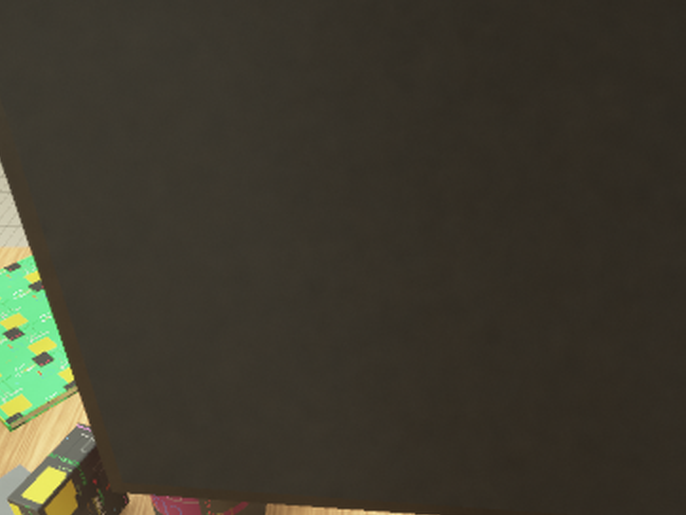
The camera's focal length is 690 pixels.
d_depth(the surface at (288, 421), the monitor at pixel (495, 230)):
7.5 cm.
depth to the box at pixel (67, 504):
47.8 cm.
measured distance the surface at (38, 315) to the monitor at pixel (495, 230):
60.9 cm.
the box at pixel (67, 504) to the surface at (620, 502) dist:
36.6 cm.
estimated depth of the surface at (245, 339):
33.1 cm.
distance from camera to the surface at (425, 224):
28.7 cm.
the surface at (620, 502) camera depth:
37.3 cm.
